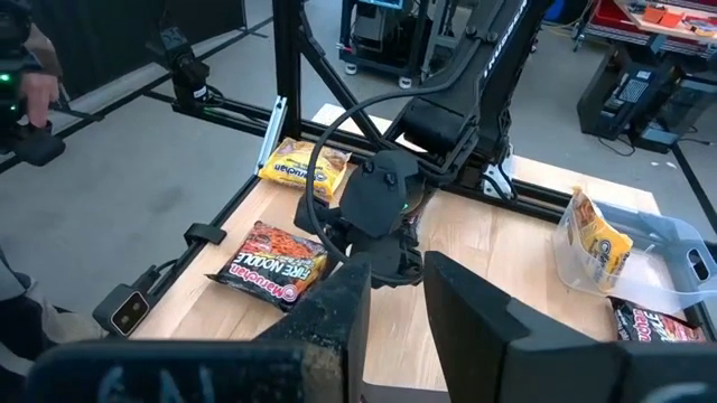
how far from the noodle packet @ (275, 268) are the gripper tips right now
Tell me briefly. The gap is 16.3 inches.
